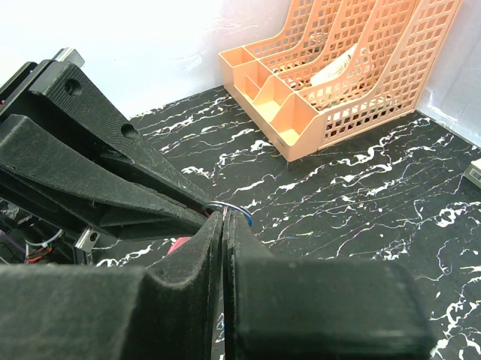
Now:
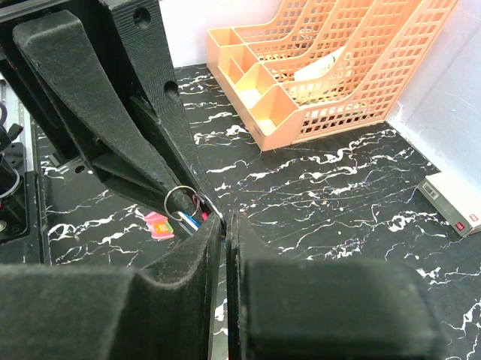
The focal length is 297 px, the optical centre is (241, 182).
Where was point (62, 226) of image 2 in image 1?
[105, 262]
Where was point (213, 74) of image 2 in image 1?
[231, 94]
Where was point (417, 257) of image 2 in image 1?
[476, 252]
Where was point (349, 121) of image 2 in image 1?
[375, 116]
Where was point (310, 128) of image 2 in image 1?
[334, 131]
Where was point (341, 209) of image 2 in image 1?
[380, 210]
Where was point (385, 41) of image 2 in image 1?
[400, 29]
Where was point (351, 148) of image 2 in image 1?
[382, 144]
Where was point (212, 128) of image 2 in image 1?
[236, 147]
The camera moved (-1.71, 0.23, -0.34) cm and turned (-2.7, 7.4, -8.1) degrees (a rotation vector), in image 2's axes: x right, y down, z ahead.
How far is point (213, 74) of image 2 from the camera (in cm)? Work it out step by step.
In image 1: (231, 94)
Lens distortion: small
Corrected for the turn = (231, 94) rotated by (2.7, -7.4, 8.1) degrees = (206, 74)
Parallax in x = 206 - 213 = -7 px, too small to triangulate
Depth ≈ 71.8 cm
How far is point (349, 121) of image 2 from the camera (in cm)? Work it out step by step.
In image 1: (375, 116)
Lens distortion: small
Corrected for the turn = (375, 116) rotated by (2.7, -7.4, 8.1) degrees = (341, 121)
Parallax in x = 341 - 349 = -8 px, too small to triangulate
Depth ≈ 63.0 cm
